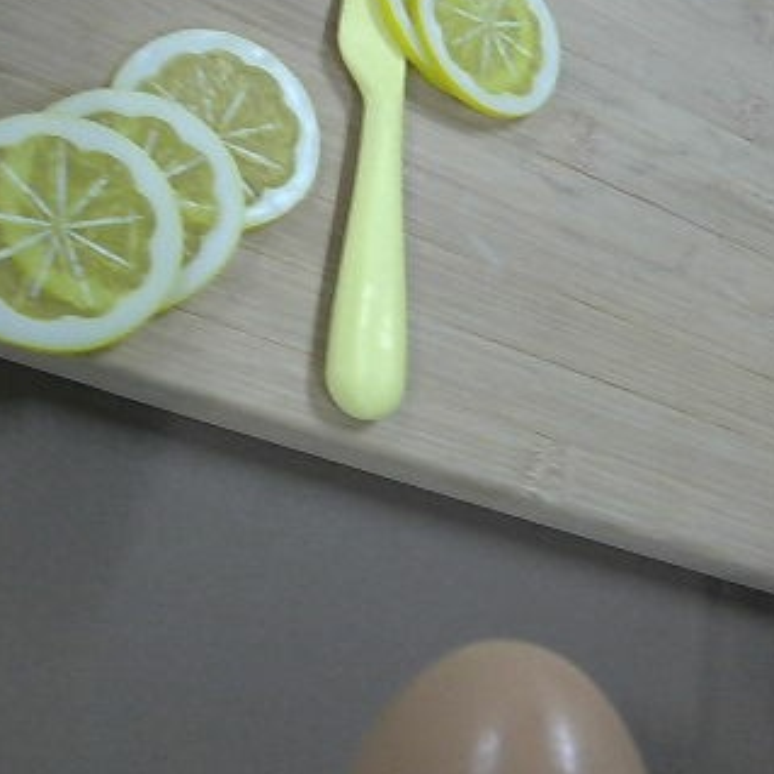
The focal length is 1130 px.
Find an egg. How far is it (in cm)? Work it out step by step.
Location: (501, 731)
Edges: (372, 729), (627, 729)
Size in pixels = 627 - 372 = 255 px
Real size ≈ 3.7 cm
Depth = focal length × real size / size in pixels = 1130 × 3.7 / 255 = 16.4 cm
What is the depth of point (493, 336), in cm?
31.7
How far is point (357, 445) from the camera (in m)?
0.286
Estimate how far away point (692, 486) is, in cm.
33.2
